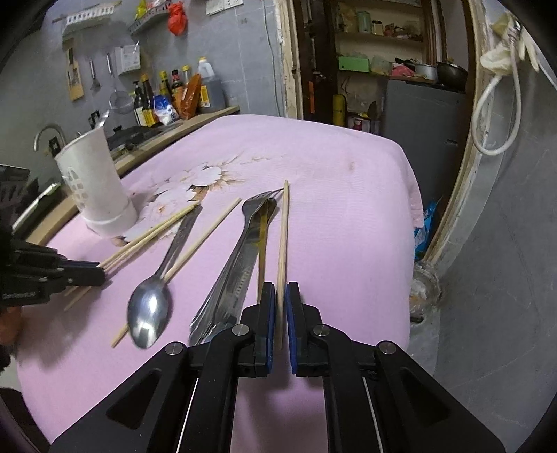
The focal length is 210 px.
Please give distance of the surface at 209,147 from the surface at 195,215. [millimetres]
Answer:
approx. 210 mm
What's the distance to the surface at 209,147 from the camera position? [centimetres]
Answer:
approx. 37.4 cm
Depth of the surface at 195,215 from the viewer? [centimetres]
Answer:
approx. 22.5 cm
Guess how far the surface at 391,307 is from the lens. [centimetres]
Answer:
approx. 12.0 cm
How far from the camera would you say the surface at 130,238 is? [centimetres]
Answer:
approx. 20.1 cm
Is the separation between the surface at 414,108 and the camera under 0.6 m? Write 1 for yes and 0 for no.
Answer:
0
